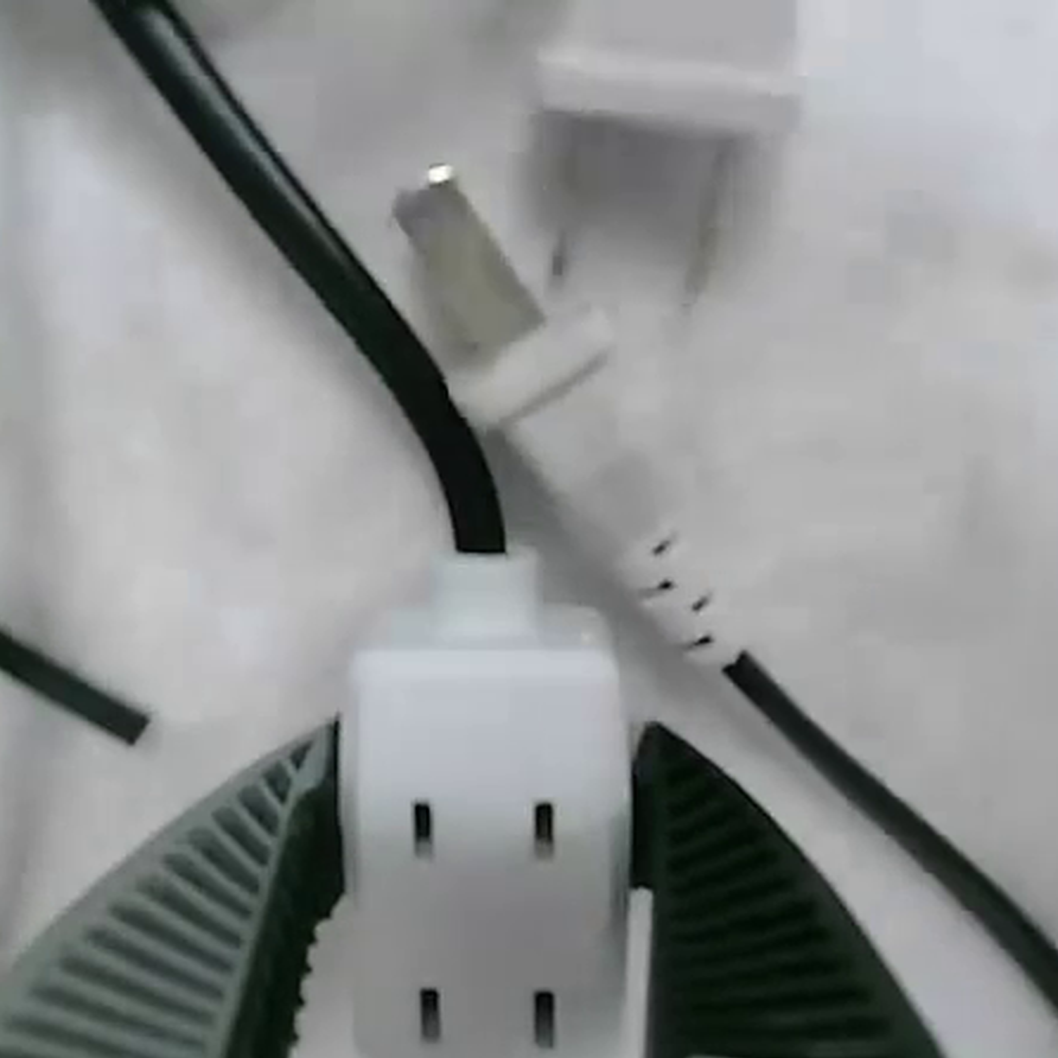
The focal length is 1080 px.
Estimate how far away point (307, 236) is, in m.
0.090
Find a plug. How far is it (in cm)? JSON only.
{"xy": [485, 753], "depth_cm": 10.0}
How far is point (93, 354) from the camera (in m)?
0.102
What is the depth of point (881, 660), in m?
0.107
